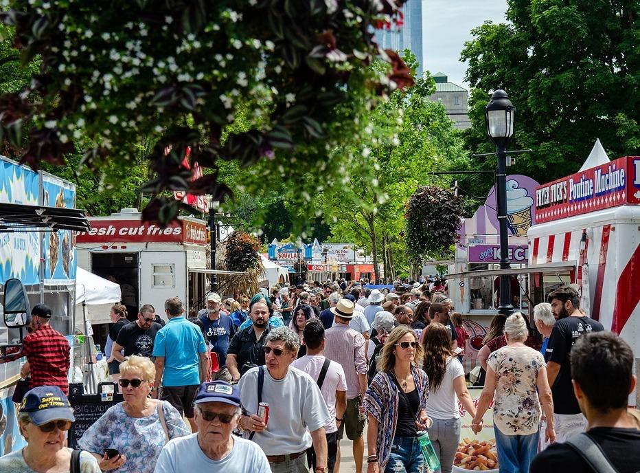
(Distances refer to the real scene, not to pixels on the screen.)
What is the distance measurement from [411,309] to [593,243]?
10.0 ft

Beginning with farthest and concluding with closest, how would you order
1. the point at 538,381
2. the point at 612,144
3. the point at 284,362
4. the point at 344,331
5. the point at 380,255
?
the point at 380,255 → the point at 612,144 → the point at 344,331 → the point at 538,381 → the point at 284,362

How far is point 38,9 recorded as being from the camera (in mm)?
2318

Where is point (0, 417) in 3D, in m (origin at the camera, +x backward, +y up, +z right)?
(-9.00, -1.90, -3.36)

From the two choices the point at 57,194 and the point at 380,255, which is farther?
the point at 380,255

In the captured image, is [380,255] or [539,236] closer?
[539,236]

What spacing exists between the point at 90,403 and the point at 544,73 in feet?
90.1

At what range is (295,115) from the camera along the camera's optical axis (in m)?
2.39

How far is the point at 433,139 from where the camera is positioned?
164ft

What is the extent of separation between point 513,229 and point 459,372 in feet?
44.1

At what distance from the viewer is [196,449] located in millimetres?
4617

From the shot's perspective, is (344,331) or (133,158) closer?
(133,158)

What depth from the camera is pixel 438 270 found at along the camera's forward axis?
51.2 meters

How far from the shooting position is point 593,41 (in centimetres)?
3109

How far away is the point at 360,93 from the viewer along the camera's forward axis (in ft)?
8.07

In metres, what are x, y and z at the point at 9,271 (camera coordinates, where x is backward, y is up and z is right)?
(-10.59, -0.43, -3.85)

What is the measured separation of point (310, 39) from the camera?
2281mm

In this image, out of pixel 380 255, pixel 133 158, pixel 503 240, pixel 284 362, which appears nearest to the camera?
pixel 133 158

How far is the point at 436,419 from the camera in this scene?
25.2 feet

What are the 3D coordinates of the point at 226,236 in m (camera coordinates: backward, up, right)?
(-36.12, 0.01, -3.93)

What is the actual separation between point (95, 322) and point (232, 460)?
15.1 m

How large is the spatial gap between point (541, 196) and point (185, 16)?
13940 mm

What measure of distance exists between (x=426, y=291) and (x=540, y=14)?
51.8ft
